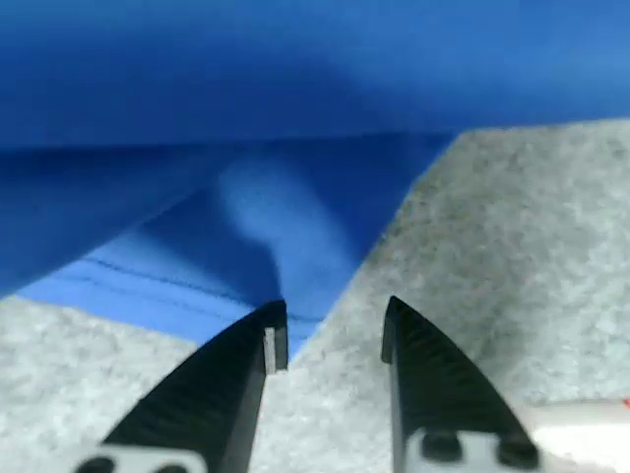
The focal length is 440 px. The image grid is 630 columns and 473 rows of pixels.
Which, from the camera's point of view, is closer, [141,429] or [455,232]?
[141,429]

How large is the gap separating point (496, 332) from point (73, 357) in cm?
13.9

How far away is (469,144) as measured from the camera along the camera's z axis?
11.9 centimetres

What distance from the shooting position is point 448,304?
14.8cm

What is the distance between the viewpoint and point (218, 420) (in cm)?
8.6

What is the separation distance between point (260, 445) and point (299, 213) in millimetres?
100

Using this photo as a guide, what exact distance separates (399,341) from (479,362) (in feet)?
0.232

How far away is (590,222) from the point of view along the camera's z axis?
5.46 inches

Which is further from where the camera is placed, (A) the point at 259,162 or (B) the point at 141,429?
(A) the point at 259,162

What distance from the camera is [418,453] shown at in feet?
0.238

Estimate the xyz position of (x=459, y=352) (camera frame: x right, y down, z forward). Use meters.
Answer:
(0.034, 0.027, 0.104)

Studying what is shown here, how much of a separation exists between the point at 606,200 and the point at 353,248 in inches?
3.10

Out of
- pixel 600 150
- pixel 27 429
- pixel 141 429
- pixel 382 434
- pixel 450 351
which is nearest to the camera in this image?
pixel 141 429

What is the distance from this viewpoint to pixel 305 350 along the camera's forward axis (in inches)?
5.87

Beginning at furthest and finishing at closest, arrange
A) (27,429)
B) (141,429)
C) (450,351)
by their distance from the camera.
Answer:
(27,429), (450,351), (141,429)

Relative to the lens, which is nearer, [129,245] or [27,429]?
[129,245]

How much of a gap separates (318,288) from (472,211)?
0.051m

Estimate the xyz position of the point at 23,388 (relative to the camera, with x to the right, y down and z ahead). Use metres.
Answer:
(-0.091, 0.047, 0.139)

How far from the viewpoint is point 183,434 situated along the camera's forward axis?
0.082 meters

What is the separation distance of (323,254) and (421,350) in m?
0.040

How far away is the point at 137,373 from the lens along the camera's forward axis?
0.143 meters

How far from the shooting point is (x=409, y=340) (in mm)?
109

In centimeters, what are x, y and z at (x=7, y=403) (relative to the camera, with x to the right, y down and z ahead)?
(-9.8, 5.3, 14.2)
